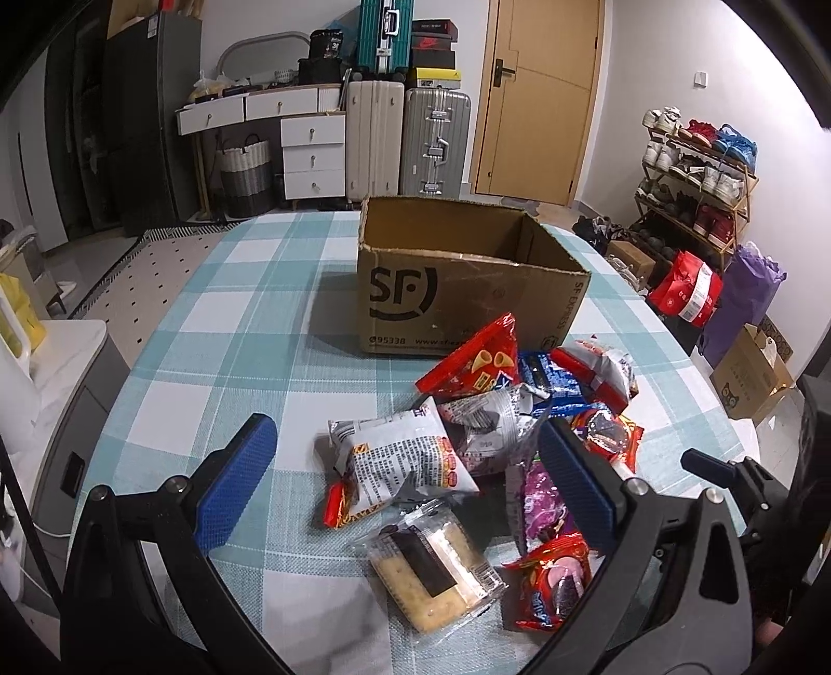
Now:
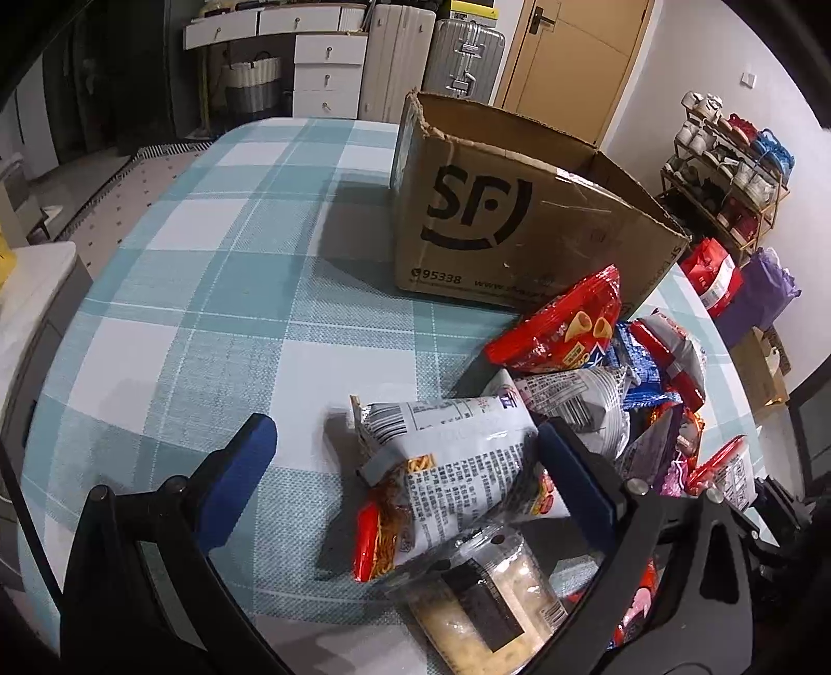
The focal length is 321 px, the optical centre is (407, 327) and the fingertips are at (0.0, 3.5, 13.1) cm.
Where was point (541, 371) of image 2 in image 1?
[460, 396]
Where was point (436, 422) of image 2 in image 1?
[371, 426]
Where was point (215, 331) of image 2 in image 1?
[240, 388]
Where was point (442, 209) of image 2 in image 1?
[379, 295]
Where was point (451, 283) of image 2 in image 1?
[399, 344]
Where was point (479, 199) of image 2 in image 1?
[402, 285]
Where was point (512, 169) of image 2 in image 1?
[418, 262]
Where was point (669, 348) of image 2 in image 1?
[588, 366]
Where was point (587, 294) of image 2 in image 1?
[486, 337]
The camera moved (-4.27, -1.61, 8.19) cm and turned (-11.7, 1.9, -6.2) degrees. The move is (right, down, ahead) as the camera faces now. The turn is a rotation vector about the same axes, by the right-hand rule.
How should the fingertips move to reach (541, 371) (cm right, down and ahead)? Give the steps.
Same point in image 1: (460, 396)
Lens distortion: too large to triangulate
Depth ≈ 15.7 cm
Right of the camera ≈ 7.1 cm
Down from the camera ≈ 2.3 cm
From the fingertips = (right, down, depth) − fingertips = (7.1, 2.3, 15.7) − (0.0, 3.5, 13.1) = (7.1, -1.2, 2.6) cm
Between the fingers? no
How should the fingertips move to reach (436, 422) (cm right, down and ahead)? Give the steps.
Same point in image 1: (371, 426)
Lens distortion: small
Without the rotation = (371, 426) rotated by (11.7, -1.9, 6.2) degrees = (355, 353)
Shift in x = 355 − 436 = -81 px
Pixels from centre = 355 − 407 = -52 px
Depth = (focal length × move right − pixels from centre × move ahead) ÷ shift = (321 × (-4.27) − (-52) × 8.19) ÷ (-81) = (-1370.67 − (-425.88)) ÷ (-81) = -944.79 ÷ (-81) = 11.7 cm
Right of the camera = (x − centre x) × depth ÷ focal length = (436 − 407) × 11.7 ÷ 321 = 1.1 cm
Down from the camera = (y − centre y) × depth ÷ focal length = (422 − 327) × 11.7 ÷ 321 = 3.5 cm
From the fingertips = (right, down, depth) − fingertips = (1.1, 3.5, 11.7) − (0.0, 3.5, 13.1) = (1.1, 0.0, -1.4) cm
Between the fingers? yes
